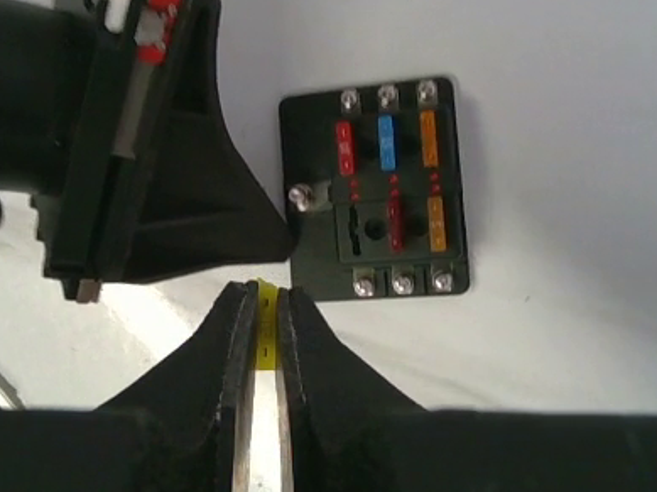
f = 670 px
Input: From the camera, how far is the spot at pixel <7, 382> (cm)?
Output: The spot at pixel <7, 382> is at a depth of 30.5cm.
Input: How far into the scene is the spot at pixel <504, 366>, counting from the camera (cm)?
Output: In camera coordinates, the spot at pixel <504, 366> has a depth of 26.2cm.
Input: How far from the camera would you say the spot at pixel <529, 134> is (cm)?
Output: The distance between the lens and the spot at pixel <529, 134> is 25.9cm.
